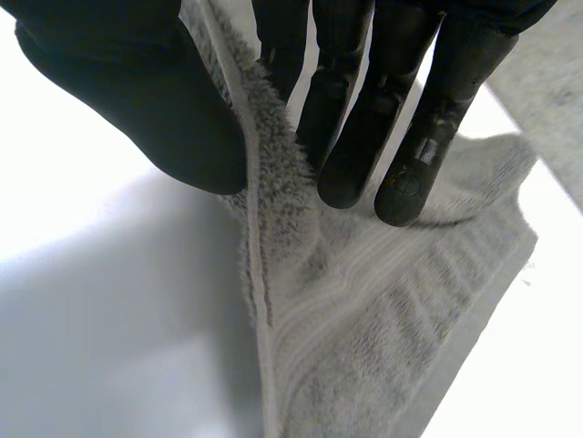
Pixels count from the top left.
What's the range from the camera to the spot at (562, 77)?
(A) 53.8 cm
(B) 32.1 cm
(A) 53.8 cm

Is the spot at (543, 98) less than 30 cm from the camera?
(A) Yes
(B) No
(B) No

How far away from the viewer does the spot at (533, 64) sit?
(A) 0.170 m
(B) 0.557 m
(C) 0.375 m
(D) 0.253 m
(B) 0.557 m

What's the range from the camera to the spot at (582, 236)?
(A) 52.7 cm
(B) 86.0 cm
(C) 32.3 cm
(A) 52.7 cm

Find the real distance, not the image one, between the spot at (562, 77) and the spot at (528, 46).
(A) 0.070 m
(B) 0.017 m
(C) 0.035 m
(A) 0.070 m

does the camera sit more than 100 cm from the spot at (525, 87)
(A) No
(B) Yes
(A) No

